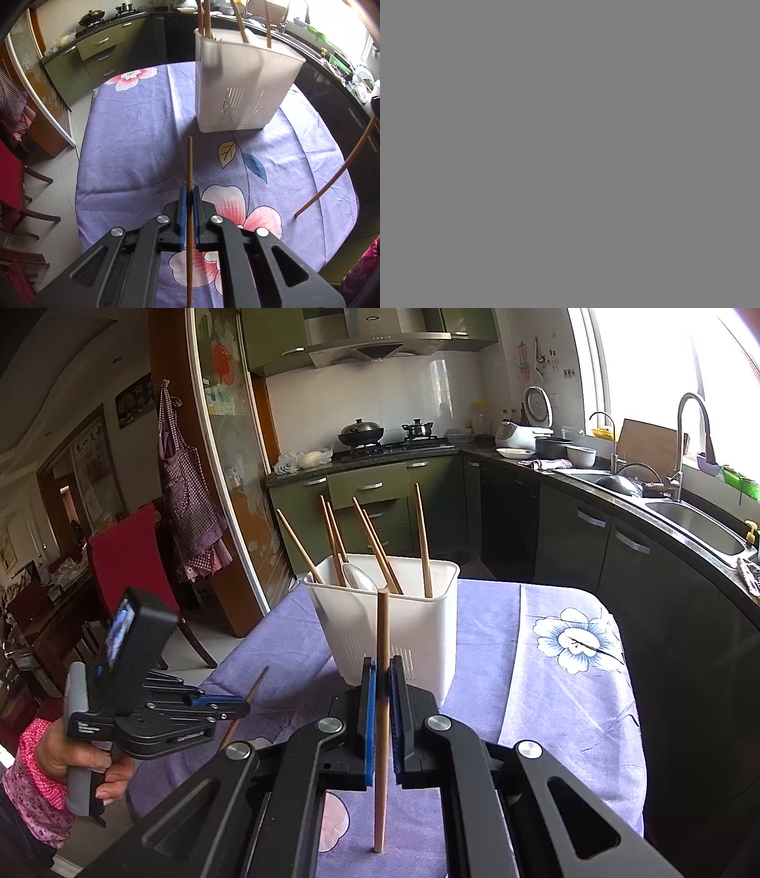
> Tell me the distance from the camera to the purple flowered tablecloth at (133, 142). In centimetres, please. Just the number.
24
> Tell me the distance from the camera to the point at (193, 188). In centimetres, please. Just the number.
12
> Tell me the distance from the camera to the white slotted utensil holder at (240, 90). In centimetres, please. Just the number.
16
